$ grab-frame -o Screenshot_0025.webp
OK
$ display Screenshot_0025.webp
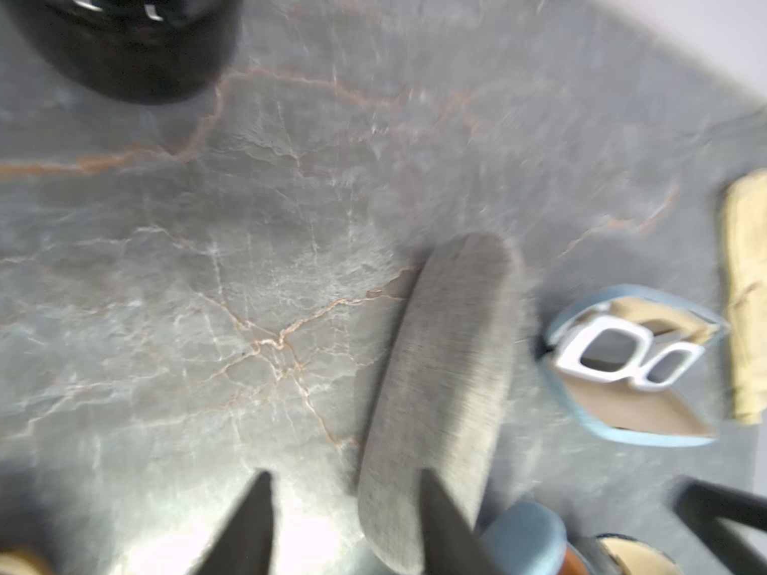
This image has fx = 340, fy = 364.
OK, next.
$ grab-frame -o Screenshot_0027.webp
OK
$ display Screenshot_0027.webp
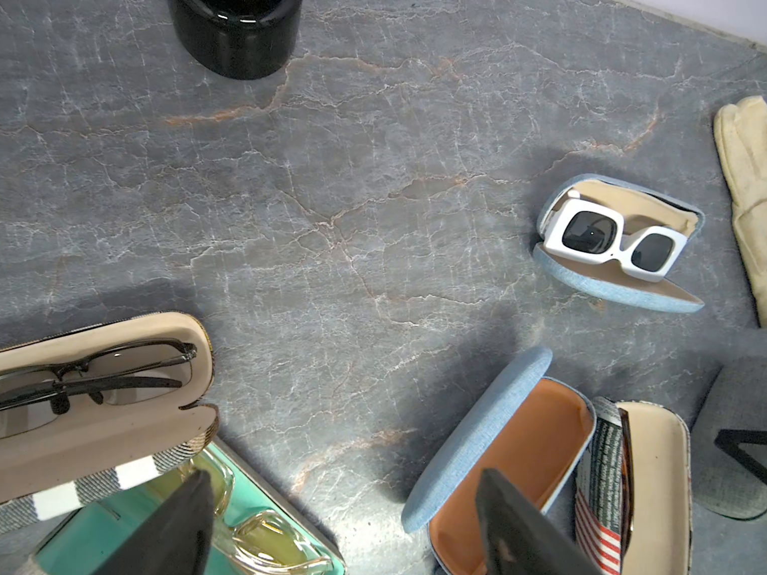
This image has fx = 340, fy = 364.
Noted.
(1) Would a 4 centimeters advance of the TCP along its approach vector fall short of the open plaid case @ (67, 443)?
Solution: yes
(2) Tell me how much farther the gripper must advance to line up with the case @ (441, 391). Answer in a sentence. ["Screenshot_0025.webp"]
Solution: It's 6 centimeters.
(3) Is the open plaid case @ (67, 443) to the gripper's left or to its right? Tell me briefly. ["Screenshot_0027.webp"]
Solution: Left, that's it.
